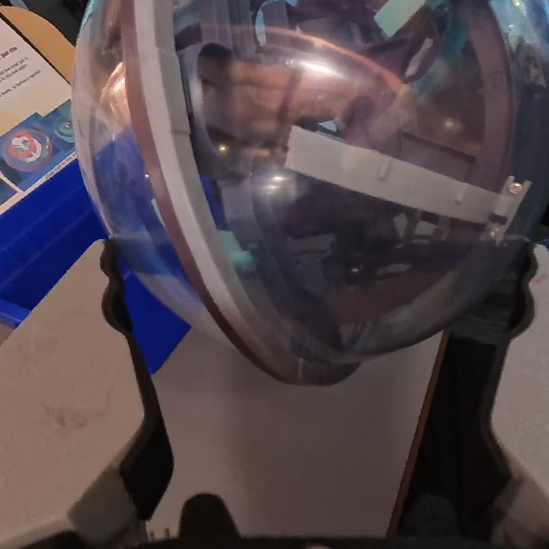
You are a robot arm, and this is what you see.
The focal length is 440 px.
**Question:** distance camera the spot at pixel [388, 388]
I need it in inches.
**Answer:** The depth is 12.7in.

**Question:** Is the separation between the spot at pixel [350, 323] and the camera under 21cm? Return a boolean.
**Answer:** true

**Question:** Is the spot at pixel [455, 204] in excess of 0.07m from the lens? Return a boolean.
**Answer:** true

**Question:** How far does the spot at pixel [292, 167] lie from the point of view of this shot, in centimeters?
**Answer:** Approximately 9.3cm.

